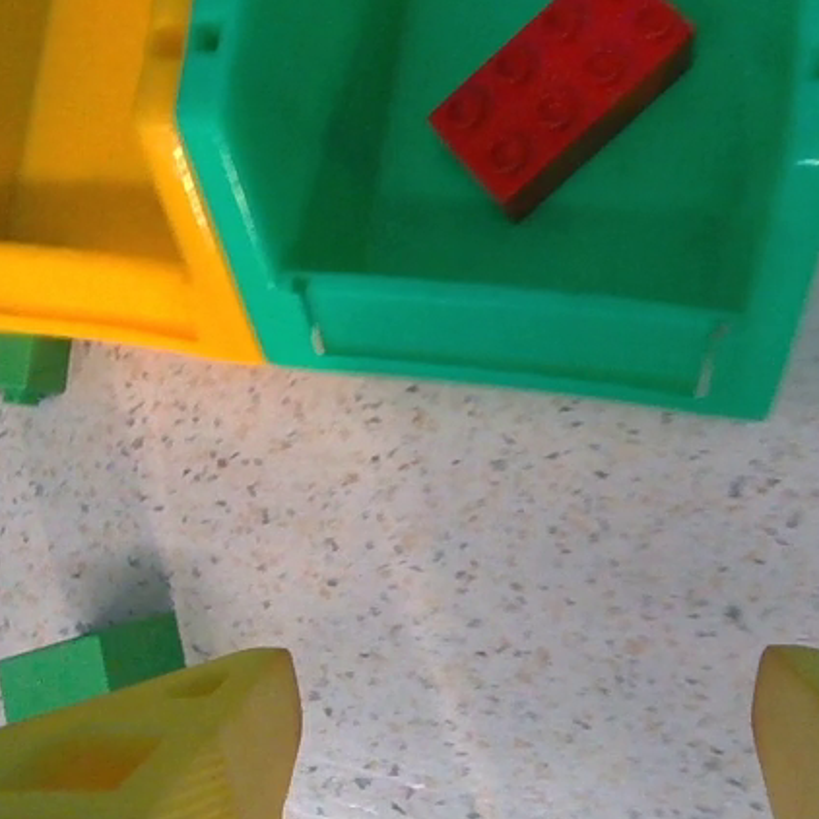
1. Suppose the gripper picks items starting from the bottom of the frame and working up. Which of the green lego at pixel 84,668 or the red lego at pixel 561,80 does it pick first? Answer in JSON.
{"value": "the green lego"}
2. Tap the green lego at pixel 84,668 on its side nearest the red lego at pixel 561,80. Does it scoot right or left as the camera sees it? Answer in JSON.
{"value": "left"}
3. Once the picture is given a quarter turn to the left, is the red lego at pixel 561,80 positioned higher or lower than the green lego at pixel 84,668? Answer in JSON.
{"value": "higher"}
